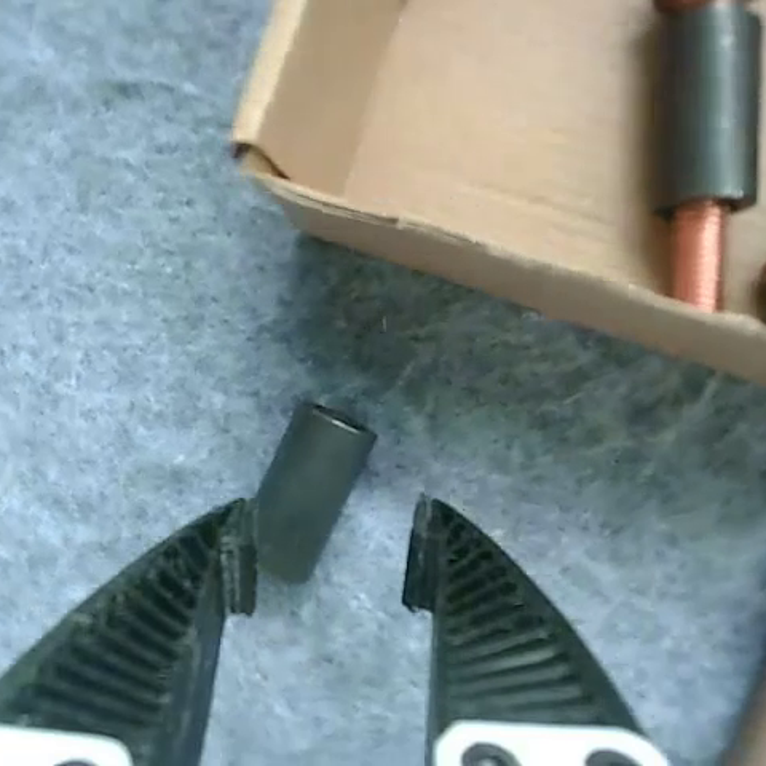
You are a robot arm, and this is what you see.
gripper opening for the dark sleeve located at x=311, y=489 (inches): 0.7
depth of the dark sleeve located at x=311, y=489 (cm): 14.4
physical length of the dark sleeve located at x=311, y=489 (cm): 3.6
